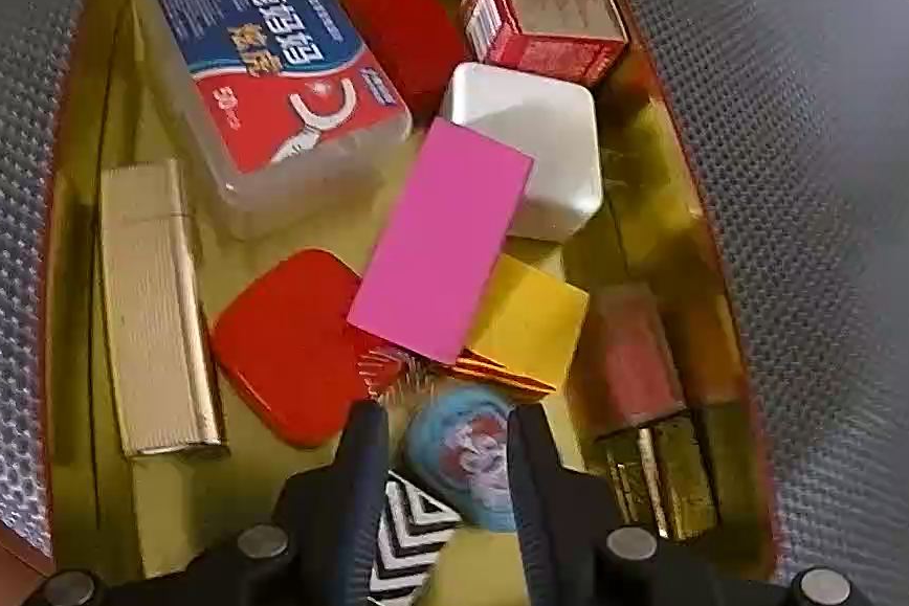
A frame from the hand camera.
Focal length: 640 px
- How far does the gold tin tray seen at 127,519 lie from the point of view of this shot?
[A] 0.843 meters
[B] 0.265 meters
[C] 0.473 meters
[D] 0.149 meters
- D
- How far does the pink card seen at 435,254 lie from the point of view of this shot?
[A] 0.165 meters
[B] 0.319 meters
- A
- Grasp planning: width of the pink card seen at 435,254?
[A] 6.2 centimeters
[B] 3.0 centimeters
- B
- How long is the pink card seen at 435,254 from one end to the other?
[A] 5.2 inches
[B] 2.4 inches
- B
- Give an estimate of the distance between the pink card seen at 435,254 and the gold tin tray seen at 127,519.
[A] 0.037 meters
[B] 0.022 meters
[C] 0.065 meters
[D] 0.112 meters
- D
